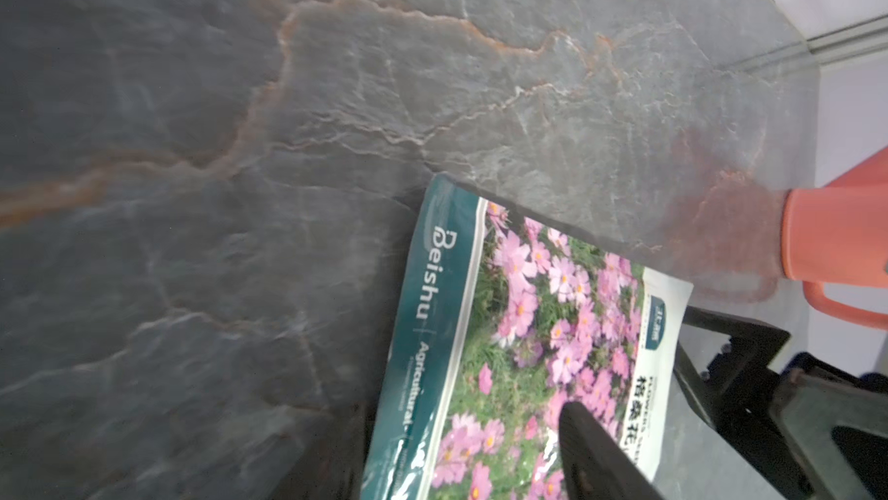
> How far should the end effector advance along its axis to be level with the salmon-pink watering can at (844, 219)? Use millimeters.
That'd be 222mm.
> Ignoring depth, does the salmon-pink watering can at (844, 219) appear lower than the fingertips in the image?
No.
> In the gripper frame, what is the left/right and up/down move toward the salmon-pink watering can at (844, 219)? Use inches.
Shift 14.4in to the right and 1.6in down.
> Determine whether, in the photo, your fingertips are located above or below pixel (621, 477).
In the photo, the fingertips are above pixel (621, 477).
